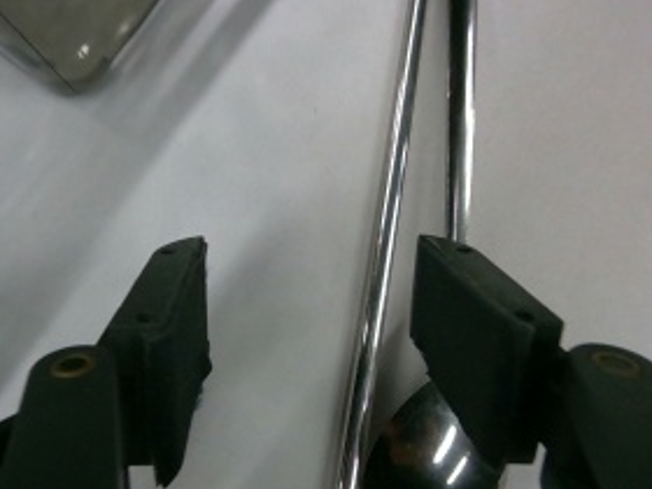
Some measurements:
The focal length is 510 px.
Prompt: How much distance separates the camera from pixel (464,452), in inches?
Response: 5 in.

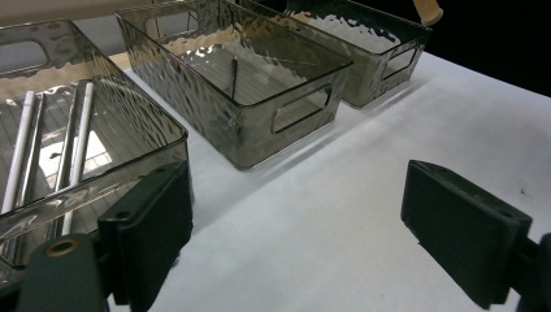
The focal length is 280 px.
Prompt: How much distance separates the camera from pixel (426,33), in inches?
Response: 16 in.

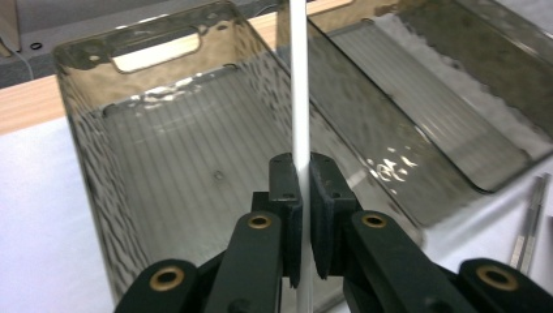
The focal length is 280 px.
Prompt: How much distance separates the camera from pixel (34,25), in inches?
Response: 54 in.

